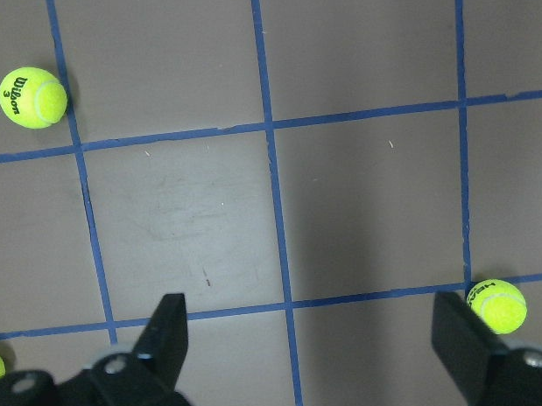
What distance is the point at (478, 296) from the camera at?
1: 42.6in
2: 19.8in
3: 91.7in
2
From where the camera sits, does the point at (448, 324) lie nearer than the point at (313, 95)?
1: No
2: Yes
2
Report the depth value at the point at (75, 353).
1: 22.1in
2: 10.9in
1
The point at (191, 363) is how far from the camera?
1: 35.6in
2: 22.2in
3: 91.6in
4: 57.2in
2
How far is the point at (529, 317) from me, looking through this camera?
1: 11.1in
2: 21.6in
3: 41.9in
2
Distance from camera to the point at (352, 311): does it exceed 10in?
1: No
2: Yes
2
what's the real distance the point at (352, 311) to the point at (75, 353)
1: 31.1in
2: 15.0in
2
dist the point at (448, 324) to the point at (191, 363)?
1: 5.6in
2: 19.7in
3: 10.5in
2
